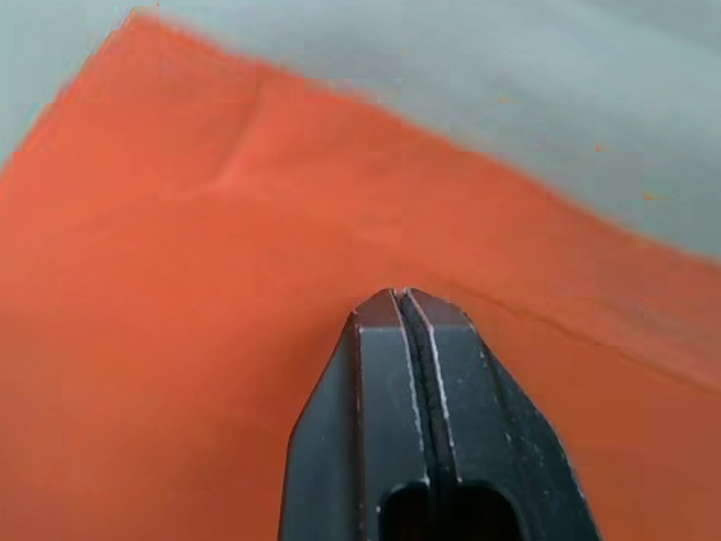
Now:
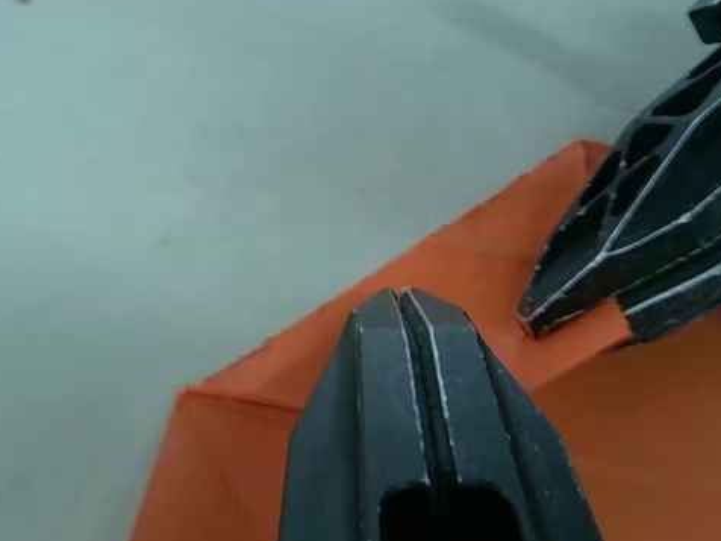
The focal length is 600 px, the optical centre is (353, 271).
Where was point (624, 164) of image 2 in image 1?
moved
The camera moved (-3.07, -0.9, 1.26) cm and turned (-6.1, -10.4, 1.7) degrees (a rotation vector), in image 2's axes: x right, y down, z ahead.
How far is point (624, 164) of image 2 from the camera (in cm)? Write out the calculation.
In image 1: it moved, so can't triangulate
Depth by eye ≈ 9.8 cm
